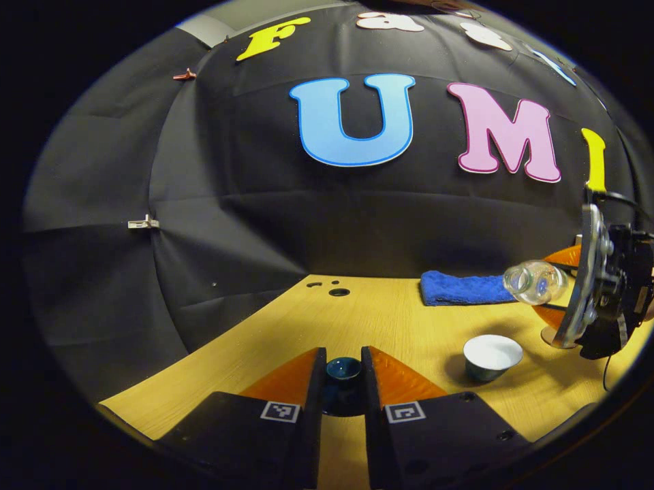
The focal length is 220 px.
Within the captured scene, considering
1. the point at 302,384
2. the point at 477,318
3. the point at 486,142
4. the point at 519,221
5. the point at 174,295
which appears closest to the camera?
the point at 302,384

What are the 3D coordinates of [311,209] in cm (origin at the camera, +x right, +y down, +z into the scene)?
(-4.2, -10.9, 57.1)

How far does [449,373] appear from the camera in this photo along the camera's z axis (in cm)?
19.6

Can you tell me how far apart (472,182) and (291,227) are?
506 mm

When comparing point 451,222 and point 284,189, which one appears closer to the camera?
point 451,222

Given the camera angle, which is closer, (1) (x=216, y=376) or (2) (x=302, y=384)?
(2) (x=302, y=384)

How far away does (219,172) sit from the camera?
58.8 cm

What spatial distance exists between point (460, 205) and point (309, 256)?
1.515 ft

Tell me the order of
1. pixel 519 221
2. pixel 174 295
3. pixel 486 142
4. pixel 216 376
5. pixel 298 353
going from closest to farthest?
pixel 216 376 < pixel 298 353 < pixel 486 142 < pixel 519 221 < pixel 174 295

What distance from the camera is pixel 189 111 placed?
0.49 m

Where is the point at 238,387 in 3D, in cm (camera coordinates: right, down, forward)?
(-11.0, 19.3, 18.9)

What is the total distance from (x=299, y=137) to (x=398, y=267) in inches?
19.17

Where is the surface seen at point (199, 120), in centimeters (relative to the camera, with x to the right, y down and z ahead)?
(-44.1, -48.2, 52.2)

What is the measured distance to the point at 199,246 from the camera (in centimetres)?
60.0

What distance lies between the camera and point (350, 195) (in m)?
0.53

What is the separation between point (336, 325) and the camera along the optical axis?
37.3 centimetres

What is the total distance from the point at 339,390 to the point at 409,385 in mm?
43

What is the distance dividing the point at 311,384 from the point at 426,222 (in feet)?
1.65

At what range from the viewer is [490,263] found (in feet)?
1.55

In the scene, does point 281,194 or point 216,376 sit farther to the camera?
point 281,194

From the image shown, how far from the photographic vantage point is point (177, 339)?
0.49m

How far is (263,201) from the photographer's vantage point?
1.963 feet

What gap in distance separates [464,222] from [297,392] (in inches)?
21.38
